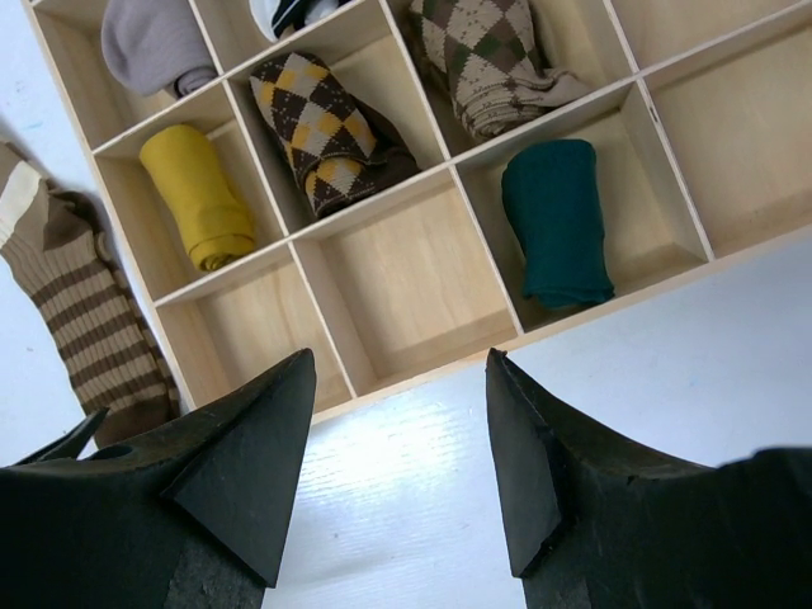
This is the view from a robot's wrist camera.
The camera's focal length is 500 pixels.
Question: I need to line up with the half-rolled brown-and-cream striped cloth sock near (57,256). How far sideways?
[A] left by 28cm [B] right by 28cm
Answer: A

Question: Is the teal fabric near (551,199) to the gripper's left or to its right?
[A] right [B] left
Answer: A

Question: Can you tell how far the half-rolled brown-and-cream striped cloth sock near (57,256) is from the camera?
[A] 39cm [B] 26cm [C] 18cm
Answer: A

